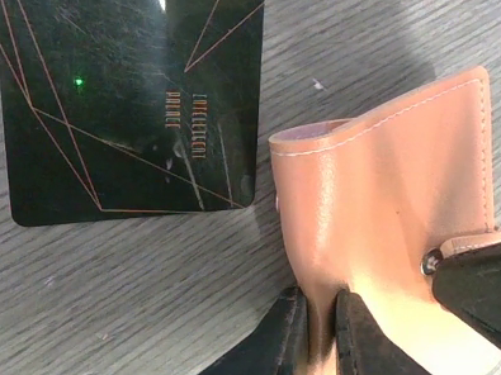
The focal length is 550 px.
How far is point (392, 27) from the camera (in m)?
0.147
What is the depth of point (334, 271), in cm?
13.7
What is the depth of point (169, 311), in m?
0.134
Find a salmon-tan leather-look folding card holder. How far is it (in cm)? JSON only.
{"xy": [381, 172], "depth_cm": 13.6}
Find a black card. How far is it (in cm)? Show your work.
Pixel: (131, 4)
Edge pixels: (0, 77), (259, 77)
Span in the image = 259 − 0 = 259 px
Real span ≈ 5.3 cm
Depth = focal length × real span ÷ span in the image = 550 × 5.3 ÷ 259 = 11.3 cm
